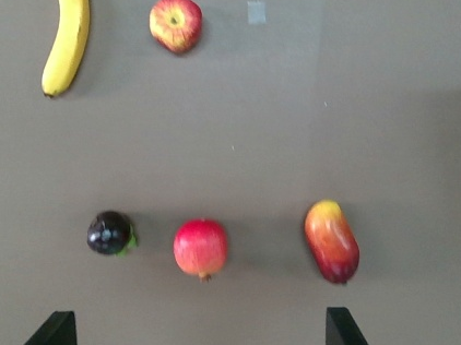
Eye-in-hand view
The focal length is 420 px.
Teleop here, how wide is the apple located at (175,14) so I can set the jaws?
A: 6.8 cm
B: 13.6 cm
A: 6.8 cm
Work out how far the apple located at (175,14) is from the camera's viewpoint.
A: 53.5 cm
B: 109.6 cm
A: 53.5 cm
